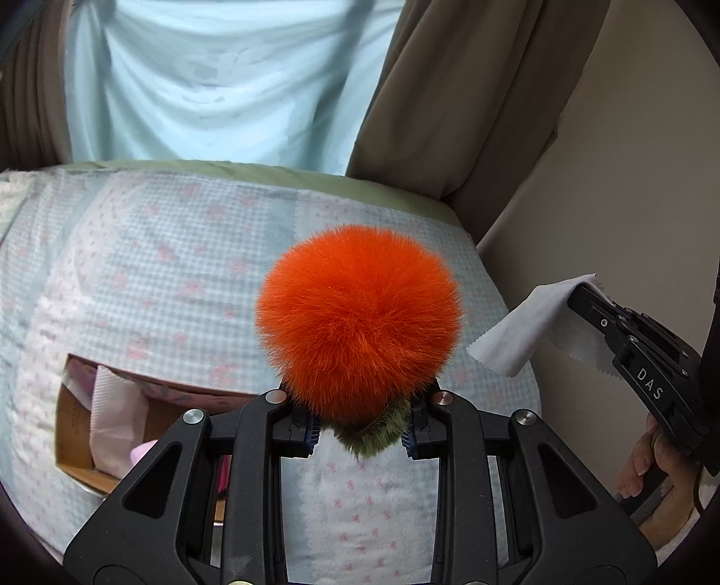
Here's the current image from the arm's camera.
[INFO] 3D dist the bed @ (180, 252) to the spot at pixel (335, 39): 30 inches.
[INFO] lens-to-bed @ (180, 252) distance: 19 inches.
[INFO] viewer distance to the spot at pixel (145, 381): 10 inches.
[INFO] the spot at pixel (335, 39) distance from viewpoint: 25 inches.
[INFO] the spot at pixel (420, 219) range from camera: 31 inches.
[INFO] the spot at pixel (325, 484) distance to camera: 13 inches.
